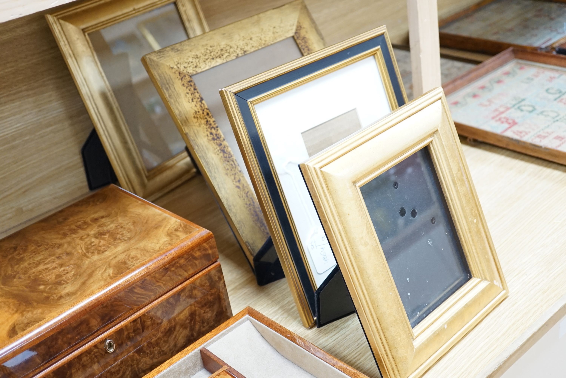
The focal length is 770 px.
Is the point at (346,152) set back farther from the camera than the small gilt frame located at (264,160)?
no

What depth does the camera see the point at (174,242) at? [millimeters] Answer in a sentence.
Relative to the camera, the point at (174,242) sits at a depth of 743 mm.

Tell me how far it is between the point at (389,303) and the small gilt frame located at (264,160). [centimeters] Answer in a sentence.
Measured in 3D, the distance from the point at (389,303) to the small gilt frame located at (264,160) is 19.5 cm.

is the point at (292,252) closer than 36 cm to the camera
no

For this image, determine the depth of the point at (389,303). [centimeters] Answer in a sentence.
From the lens, the point at (389,303) is about 68.4 cm away.

